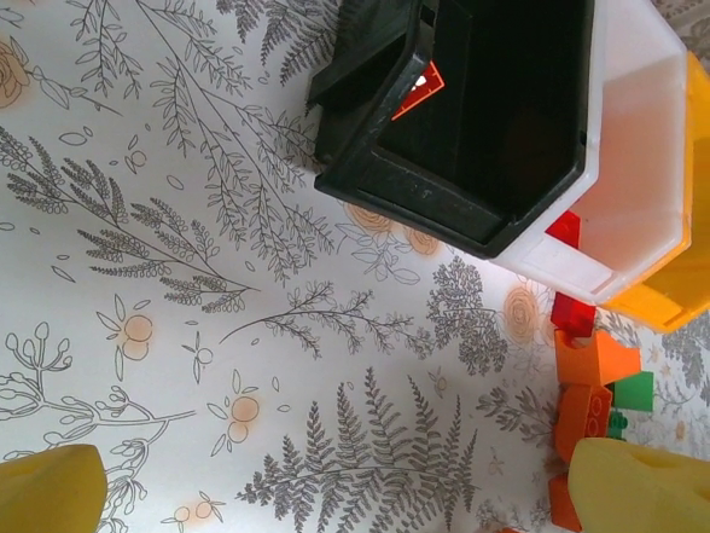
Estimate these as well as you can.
**If the camera swivels sideways, in which direction, right or left, is the orange-yellow bin at (680, 284) lost before it is ever centred?**
left

**If the image is split into two equal columns numbered 0 and 1 from the left, which holds the white bin at (638, 181), column 1 or column 0?**
column 1

**If the photo were flipped vertically, which side would the white bin at (638, 181) be on, left or right?**
right

